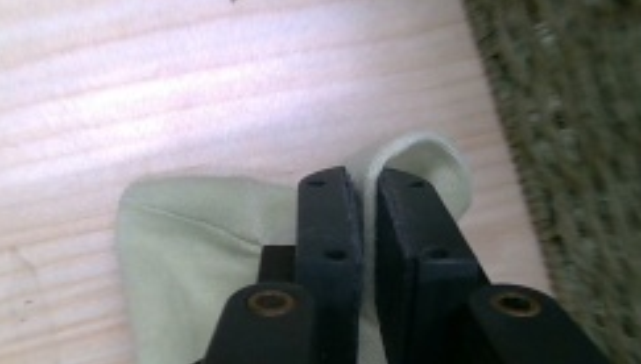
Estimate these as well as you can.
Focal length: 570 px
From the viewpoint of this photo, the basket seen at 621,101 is 12 centimeters away.
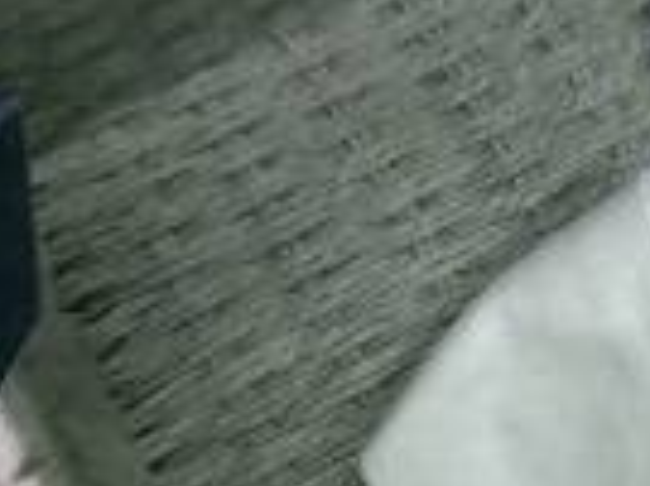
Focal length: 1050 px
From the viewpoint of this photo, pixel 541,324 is 23 centimeters away.
